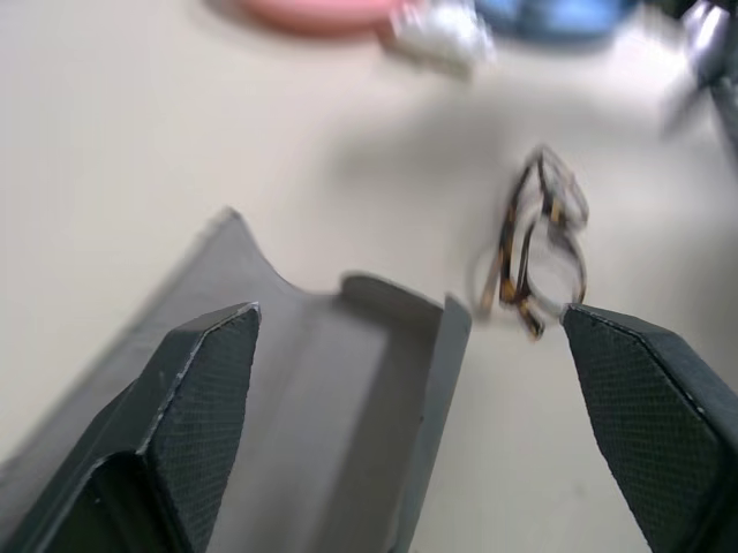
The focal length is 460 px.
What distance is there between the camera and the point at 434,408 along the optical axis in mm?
155

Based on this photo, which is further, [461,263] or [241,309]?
[461,263]

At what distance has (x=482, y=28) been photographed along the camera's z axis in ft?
1.174

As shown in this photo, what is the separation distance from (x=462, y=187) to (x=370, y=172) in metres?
0.055

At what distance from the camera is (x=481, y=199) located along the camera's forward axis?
0.860 ft

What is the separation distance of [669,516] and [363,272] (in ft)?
0.531

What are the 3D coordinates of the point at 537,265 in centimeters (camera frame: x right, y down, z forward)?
(8.7, -0.7, 23.3)

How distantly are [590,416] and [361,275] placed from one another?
0.129m

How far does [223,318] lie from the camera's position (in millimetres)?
85

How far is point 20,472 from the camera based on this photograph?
0.483 ft

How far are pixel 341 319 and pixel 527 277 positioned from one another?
97mm

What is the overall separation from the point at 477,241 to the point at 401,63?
19.7 cm

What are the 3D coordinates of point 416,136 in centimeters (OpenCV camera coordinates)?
(3.2, -9.3, 29.7)

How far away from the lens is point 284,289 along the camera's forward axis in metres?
0.206

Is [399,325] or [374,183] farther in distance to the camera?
[374,183]

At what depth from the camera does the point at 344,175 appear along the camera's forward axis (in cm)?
26.4

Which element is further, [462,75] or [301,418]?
[462,75]

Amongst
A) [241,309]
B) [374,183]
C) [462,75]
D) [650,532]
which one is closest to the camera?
[650,532]

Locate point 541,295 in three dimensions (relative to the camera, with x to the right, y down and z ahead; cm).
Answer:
(8.4, 0.8, 22.1)

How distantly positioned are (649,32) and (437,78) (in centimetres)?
27.4

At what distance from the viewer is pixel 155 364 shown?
0.226 feet

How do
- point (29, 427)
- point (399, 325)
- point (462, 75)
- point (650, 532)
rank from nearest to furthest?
1. point (650, 532)
2. point (29, 427)
3. point (399, 325)
4. point (462, 75)

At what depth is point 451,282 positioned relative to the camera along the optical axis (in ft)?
0.722
